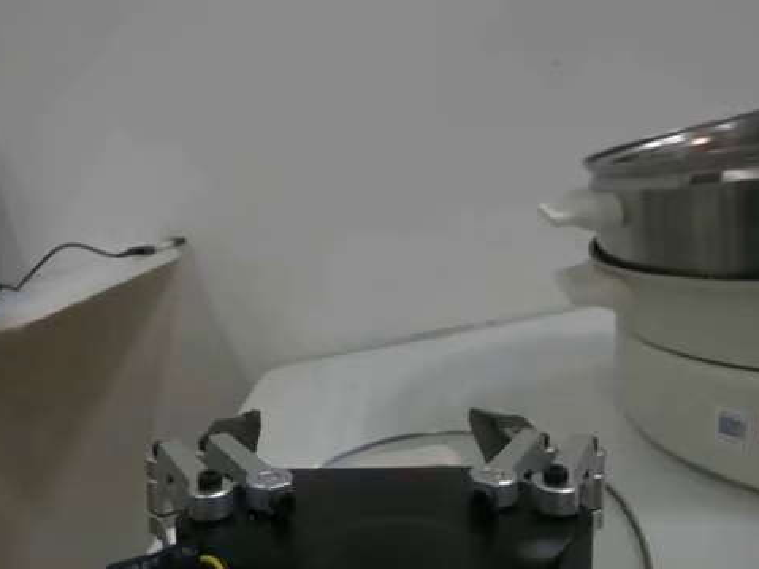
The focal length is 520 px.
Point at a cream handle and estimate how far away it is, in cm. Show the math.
Position in the image: (590, 210)
Edges: (543, 204), (623, 214)
Apparent size = √((623 - 543)² + (214 - 204)²) = 81 px
True size ≈ 5.8 cm
Depth = focal length · true size / apparent size = 520 · 5.8 / 81 = 37.2 cm
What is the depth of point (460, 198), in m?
0.698
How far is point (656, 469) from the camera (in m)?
0.370
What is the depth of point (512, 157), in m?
0.674
